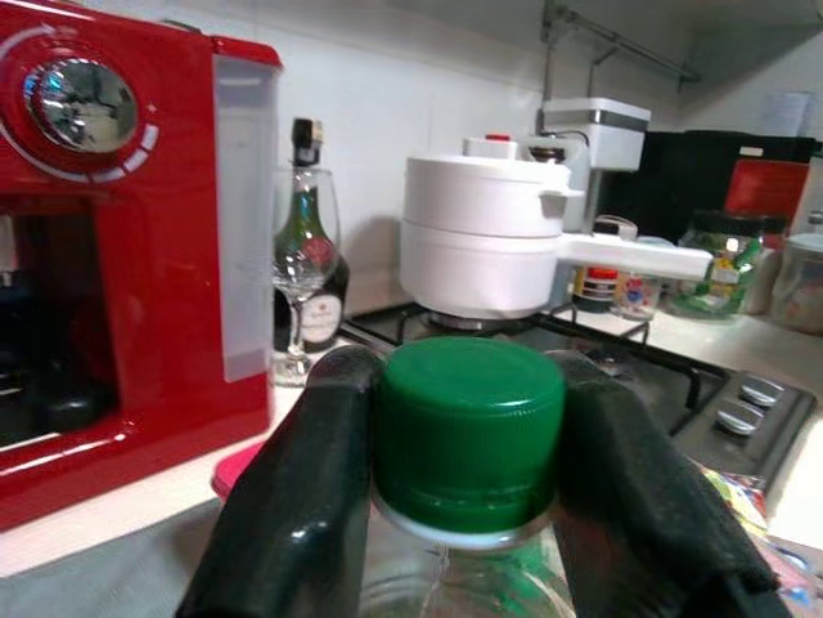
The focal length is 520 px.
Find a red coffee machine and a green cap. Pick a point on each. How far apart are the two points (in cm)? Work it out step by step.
Red coffee machine: at (138, 140), depth ≈ 27.6 cm
Green cap: at (470, 408), depth ≈ 6.9 cm
Difference across the image ≈ 18.6 cm
Depth difference = 27.6 − 6.9 = 20.7 cm
Total distance = √(difference across the image² + depth difference²) = √(18.6² + 20.7²) = 27.8 cm
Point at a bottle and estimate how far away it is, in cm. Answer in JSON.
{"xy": [324, 308], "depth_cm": 52.3}
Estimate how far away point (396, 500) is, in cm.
7.7
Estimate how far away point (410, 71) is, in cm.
70.1
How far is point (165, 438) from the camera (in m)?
0.34
